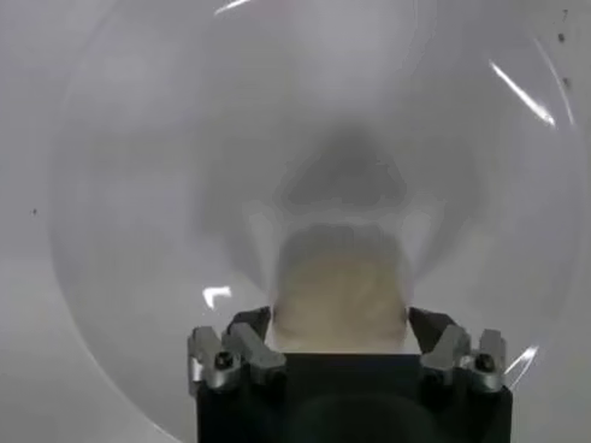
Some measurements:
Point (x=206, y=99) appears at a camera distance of 238 mm.
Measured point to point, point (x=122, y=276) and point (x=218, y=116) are 112 mm apart.
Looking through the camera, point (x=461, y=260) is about 244 mm away.
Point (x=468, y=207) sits 240 mm from the camera.
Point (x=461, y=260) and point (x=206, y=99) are 186 mm apart.
